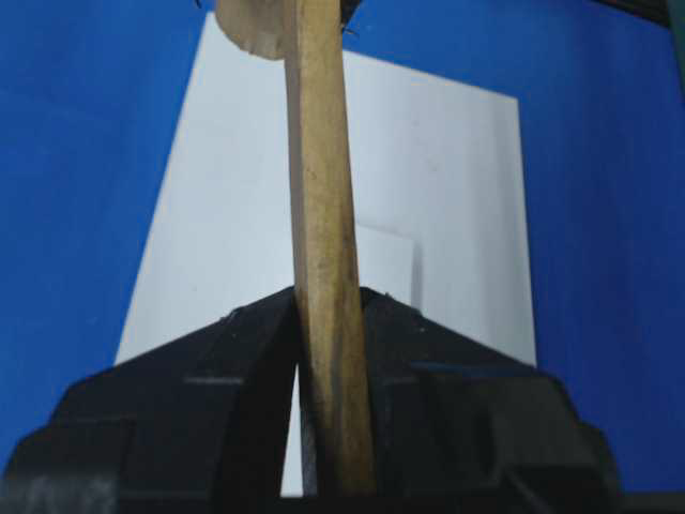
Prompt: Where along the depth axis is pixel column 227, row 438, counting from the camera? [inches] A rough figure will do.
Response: Around 3 in.

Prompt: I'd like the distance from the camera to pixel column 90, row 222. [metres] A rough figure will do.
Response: Around 0.36 m.

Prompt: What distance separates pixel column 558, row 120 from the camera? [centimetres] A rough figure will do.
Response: Around 49 cm.

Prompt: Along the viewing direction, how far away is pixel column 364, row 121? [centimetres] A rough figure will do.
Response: Around 44 cm.

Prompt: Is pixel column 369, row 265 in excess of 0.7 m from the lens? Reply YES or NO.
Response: NO.

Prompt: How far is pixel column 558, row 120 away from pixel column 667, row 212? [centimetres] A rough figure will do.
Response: Around 10 cm.

